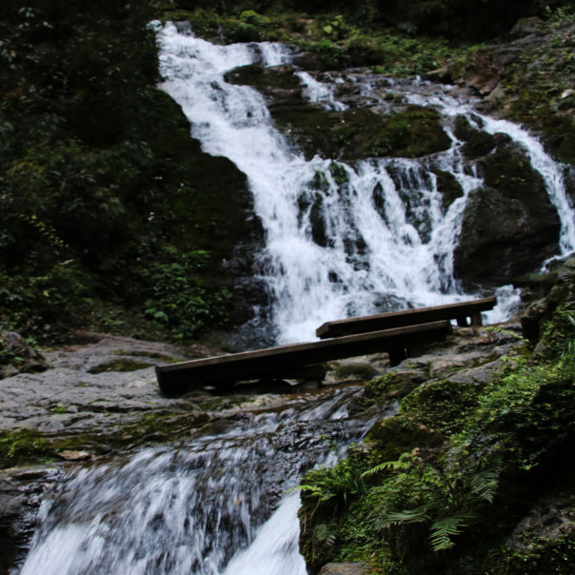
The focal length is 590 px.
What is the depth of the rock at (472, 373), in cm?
368.8
